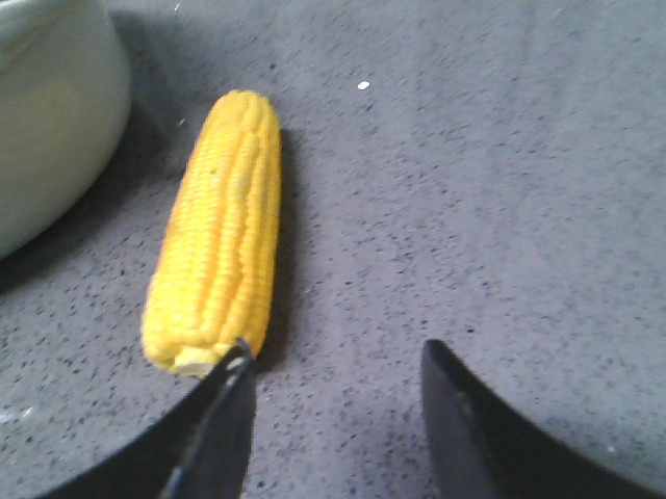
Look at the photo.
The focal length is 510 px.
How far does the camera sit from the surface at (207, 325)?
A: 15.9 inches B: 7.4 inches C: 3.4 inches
B: 7.4 inches
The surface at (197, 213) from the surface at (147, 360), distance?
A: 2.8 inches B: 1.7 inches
A: 2.8 inches
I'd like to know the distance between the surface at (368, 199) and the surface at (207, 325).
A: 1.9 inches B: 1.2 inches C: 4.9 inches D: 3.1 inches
C: 4.9 inches
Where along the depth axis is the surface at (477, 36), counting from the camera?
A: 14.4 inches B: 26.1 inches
A: 14.4 inches
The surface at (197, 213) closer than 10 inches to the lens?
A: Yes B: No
A: Yes
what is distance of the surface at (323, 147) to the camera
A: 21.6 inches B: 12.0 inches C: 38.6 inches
B: 12.0 inches
